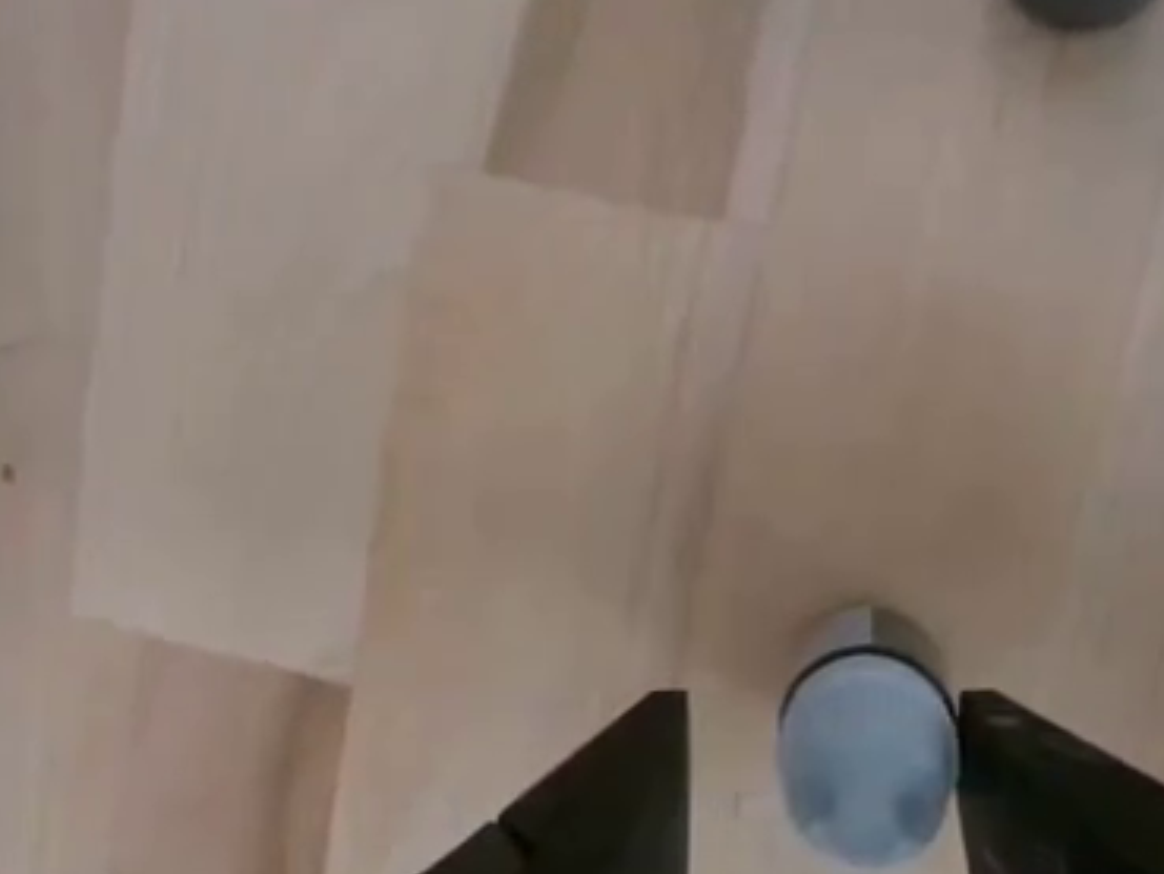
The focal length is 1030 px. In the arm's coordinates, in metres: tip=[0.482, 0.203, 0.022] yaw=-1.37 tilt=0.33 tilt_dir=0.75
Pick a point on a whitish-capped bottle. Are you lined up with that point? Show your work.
Whitish-capped bottle: pixel (862, 758)
Where the gripper would land: (834, 729)
Gap right in the picture ≈ 0.003 m
Gap up in the picture ≈ 0.000 m
Picture right, in the arm's axes = (cos(yaw), sin(yaw)) = (cos(-1.37), sin(-1.37)) = (0.199, -0.980)
Picture up, in the arm's axes = (-sin(yaw), cos(yaw)) = (0.980, 0.199)
Move = gap right * picture right + gap up * picture up = 0.003 * (0.199, -0.980) + 0.000 * (0.980, 0.199) = (0.001, -0.003) m
Target = tip + move = (0.482, 0.203) + (0.001, -0.003) = (0.483, 0.200) m
Distance to move = sqrt(0.001^2 + (-0.003)^2) = 0.003 m
Lined up (within 0.02 m)? 0.003 < 0.02, so yes
